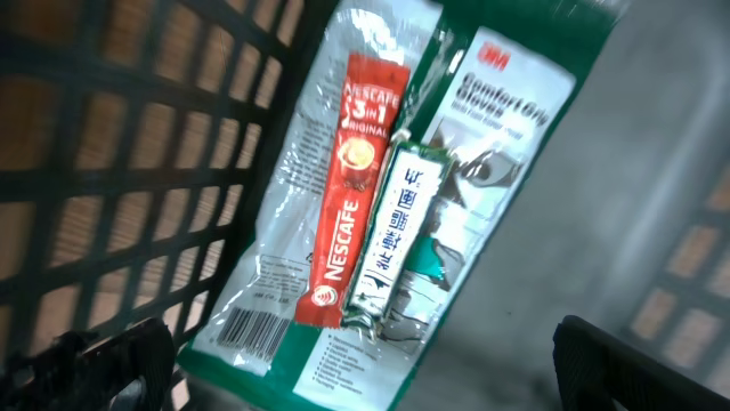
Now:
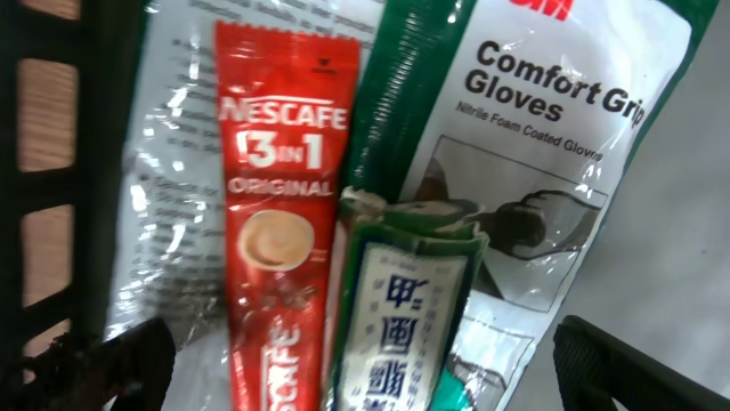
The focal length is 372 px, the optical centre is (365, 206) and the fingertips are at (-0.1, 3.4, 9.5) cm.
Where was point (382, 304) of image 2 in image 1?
[402, 181]
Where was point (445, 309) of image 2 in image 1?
[431, 190]
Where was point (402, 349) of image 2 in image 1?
[408, 207]
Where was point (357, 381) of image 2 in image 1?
[385, 218]
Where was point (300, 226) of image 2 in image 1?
[369, 148]
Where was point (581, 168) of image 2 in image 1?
[511, 142]
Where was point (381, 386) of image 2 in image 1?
[395, 224]
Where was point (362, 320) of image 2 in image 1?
[392, 187]
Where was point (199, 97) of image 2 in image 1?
[334, 84]
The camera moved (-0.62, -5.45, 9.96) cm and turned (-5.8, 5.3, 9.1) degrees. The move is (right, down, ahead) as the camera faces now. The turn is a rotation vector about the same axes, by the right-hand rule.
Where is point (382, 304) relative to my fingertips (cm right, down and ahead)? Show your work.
In image 1: (402, 181)
Lens distortion: small
Corrected for the turn = (402, 181) rotated by (5.8, -5.3, -9.1) degrees = (360, 140)
Parallax in y = 140 - 304 = -164 px
Pixels from centre = 140 - 206 = -66 px
Depth = (focal length * move down - pixels from centre * move ahead) / parallax = (372 * (-5.45) - (-66) * 9.96) / (-164) = (-2027.4 - (-657.36)) / (-164) = -1370.04 / (-164) = 8.4 cm
Right of the camera = (x - centre x) * depth / focal length = (382 - 365) * 8.4 / 372 = 0.4 cm
Down from the camera = (y - centre y) * depth / focal length = (304 - 206) * 8.4 / 372 = 2.2 cm
Offset = (right, down, depth) - fingertips = (0.4, 2.2, 8.4) - (-0.1, 3.4, 9.5) = (0.5, -1.2, -1.1) cm
Between the fingers? maybe
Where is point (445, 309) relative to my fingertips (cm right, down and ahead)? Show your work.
In image 1: (431, 190)
Lens distortion: small
Corrected for the turn = (431, 190) rotated by (5.8, -5.3, -9.1) degrees = (390, 145)
Parallax in y = 145 - 309 = -164 px
Pixels from centre = 145 - 206 = -61 px
Depth = (focal length * move down - pixels from centre * move ahead) / parallax = (372 * (-5.45) - (-61) * 9.96) / (-164) = (-2027.4 - (-607.56)) / (-164) = -1419.84 / (-164) = 8.7 cm
Right of the camera = (x - centre x) * depth / focal length = (445 - 365) * 8.7 / 372 = 1.9 cm
Down from the camera = (y - centre y) * depth / focal length = (309 - 206) * 8.7 / 372 = 2.4 cm
Offset = (right, down, depth) - fingertips = (1.9, 2.4, 8.7) - (-0.1, 3.4, 9.5) = (2.0, -1.0, -0.8) cm
Between the fingers? maybe
